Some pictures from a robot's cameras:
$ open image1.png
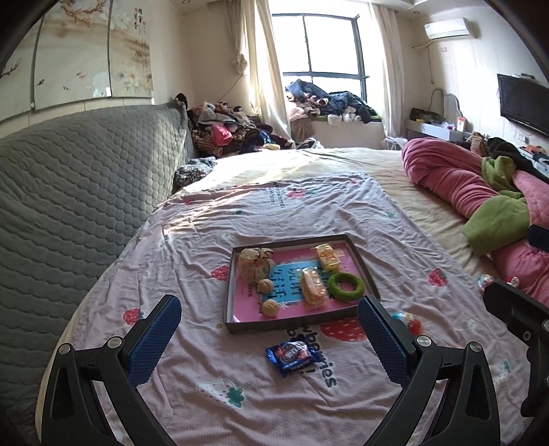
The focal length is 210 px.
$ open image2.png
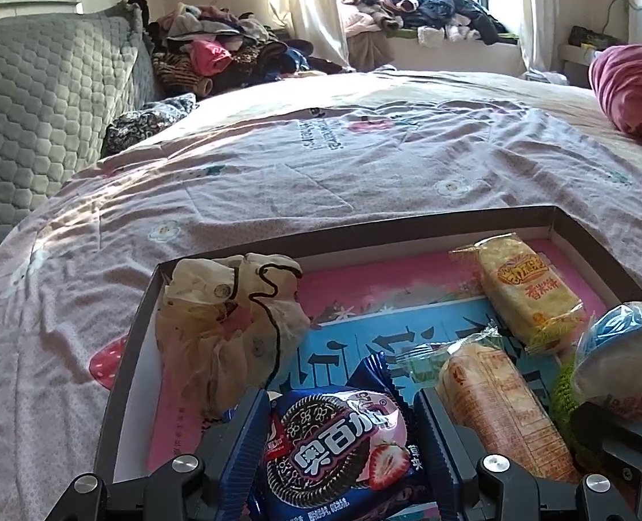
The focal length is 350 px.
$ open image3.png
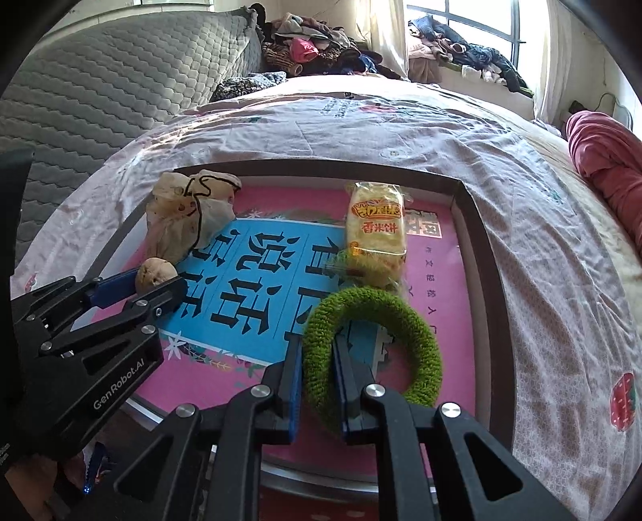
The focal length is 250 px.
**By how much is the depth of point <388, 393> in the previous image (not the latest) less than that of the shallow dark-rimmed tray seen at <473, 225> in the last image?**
3.8 cm

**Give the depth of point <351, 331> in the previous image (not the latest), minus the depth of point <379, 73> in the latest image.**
-106.1 cm

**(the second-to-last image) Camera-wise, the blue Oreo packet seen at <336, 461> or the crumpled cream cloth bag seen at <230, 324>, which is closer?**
the blue Oreo packet

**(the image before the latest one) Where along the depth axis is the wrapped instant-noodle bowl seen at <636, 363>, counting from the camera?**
around 8.2 cm

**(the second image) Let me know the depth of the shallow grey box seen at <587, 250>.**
around 20.1 cm

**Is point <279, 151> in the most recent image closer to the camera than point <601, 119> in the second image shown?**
yes

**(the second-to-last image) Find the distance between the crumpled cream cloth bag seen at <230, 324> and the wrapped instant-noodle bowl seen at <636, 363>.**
around 17.9 cm

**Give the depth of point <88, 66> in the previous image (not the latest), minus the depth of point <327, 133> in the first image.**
-175.2 cm

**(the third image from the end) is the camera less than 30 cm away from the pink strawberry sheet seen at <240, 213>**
no

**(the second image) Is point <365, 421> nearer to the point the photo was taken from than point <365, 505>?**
no

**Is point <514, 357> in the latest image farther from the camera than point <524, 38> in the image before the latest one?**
no

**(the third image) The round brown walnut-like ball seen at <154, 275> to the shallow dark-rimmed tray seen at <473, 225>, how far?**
around 23.3 cm

